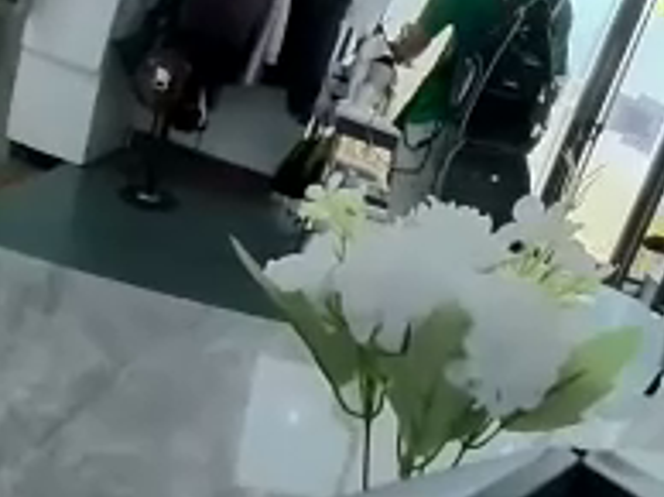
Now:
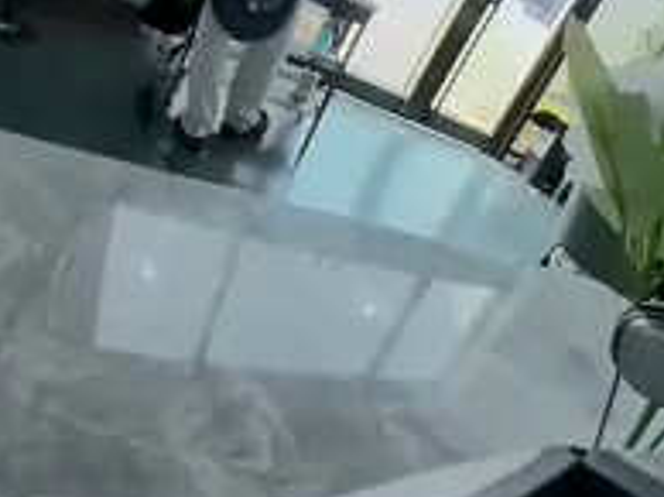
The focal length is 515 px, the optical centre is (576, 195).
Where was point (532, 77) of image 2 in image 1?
[639, 203]
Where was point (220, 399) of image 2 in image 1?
[223, 484]
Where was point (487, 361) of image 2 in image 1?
hidden
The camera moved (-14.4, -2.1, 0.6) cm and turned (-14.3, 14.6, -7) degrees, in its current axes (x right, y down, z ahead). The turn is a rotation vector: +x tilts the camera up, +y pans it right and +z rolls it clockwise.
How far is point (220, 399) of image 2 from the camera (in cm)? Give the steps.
Match in image 1: (223, 484)
Lens distortion: too large to triangulate
Depth ≈ 27.0 cm
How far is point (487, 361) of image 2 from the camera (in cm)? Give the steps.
Match in image 1: hidden, so can't triangulate
Depth ≈ 48.1 cm
